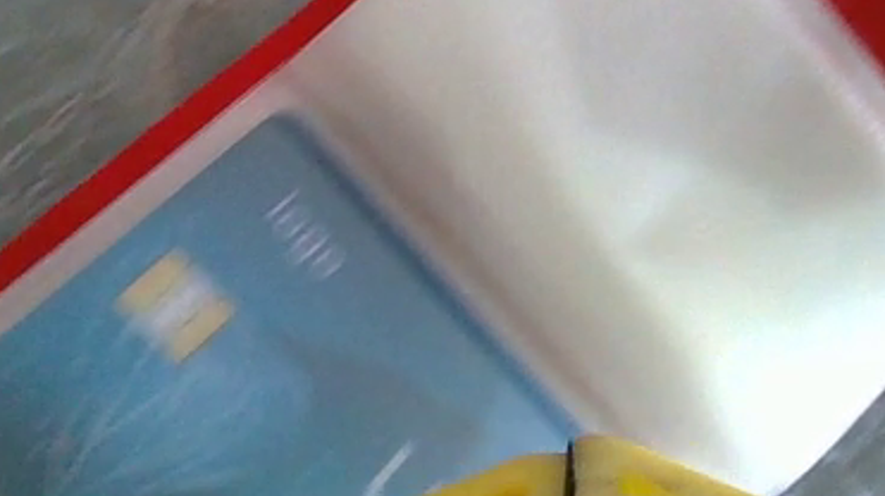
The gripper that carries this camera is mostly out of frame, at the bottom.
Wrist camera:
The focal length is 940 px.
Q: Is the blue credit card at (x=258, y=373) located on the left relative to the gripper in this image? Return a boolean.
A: true
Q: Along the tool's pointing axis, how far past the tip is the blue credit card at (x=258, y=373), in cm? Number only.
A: 2.2
